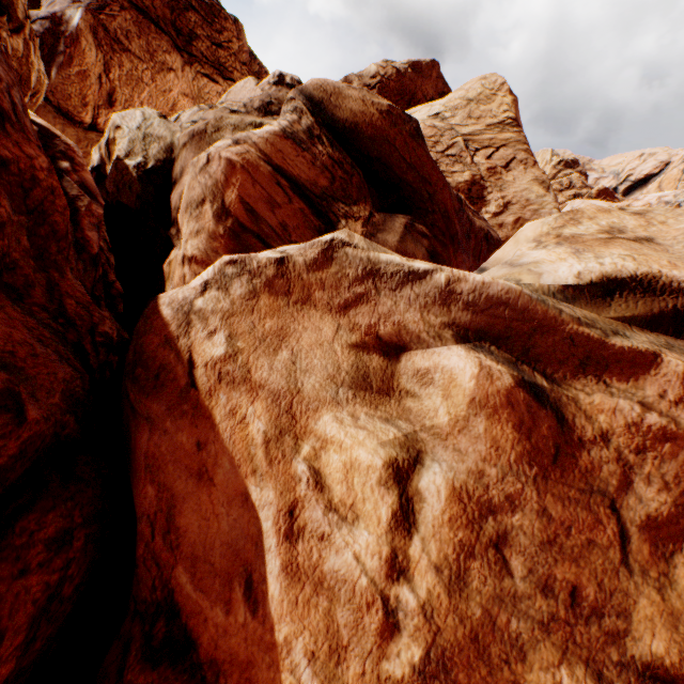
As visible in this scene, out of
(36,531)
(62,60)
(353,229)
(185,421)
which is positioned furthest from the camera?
(62,60)

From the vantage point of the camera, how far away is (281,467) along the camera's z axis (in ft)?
14.8

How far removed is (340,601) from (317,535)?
74cm

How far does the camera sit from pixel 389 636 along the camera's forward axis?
384 centimetres

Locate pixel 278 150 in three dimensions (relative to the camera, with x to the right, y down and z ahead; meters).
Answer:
(-1.72, -5.18, 9.23)

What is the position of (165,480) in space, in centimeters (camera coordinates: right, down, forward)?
(-243, 190, 470)

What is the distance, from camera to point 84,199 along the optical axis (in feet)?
23.2

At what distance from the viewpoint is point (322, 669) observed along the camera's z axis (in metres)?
3.93

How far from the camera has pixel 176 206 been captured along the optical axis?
1096 cm

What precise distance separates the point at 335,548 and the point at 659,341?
4537mm

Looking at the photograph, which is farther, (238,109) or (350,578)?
(238,109)

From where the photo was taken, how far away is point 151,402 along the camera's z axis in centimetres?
497

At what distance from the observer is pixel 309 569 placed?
4.15 meters

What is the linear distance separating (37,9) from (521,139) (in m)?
42.9

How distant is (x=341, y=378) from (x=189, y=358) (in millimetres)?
2283

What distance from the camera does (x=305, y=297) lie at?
541 centimetres

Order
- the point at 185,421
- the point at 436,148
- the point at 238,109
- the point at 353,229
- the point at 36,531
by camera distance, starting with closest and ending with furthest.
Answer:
the point at 36,531 < the point at 185,421 < the point at 353,229 < the point at 238,109 < the point at 436,148

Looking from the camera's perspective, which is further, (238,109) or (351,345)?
(238,109)

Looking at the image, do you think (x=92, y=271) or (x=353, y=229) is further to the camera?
(x=353, y=229)

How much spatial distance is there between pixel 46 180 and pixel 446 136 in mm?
38686

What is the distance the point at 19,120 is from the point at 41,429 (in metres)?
4.82

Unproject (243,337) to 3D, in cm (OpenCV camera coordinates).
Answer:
(-149, -7, 516)

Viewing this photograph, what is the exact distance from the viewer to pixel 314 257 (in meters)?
5.36
